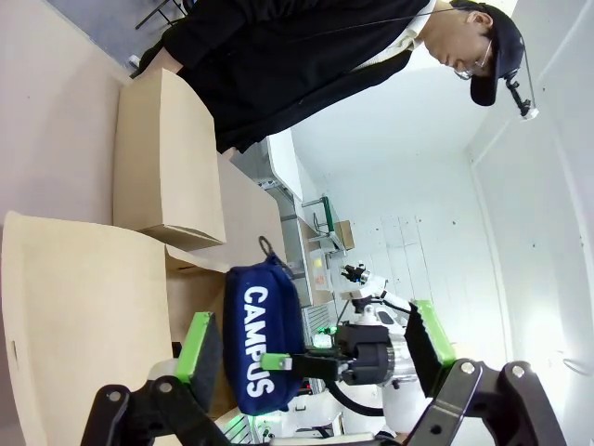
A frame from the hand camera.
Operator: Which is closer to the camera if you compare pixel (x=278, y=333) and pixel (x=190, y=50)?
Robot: pixel (x=278, y=333)
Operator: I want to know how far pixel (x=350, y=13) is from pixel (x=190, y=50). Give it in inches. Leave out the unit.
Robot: 11.8
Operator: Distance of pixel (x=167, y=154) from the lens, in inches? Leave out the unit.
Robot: 16.3
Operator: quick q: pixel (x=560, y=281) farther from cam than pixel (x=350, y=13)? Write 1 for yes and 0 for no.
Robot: 1
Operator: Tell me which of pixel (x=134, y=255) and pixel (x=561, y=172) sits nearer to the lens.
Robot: pixel (x=134, y=255)
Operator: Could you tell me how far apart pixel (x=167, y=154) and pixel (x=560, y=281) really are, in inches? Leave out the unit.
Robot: 112.9
